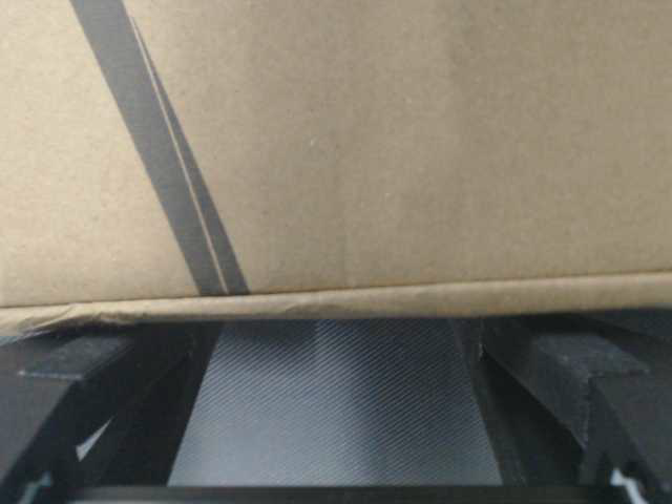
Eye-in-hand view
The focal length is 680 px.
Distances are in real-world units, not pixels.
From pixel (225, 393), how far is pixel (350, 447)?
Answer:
roughly 3.7 centimetres
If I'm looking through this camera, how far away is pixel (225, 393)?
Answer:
roughly 18.9 centimetres
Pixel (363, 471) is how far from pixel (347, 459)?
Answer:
roughly 0.6 centimetres
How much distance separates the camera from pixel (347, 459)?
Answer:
roughly 18.5 centimetres
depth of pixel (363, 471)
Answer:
roughly 18.7 centimetres
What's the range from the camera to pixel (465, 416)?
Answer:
roughly 18.7 centimetres
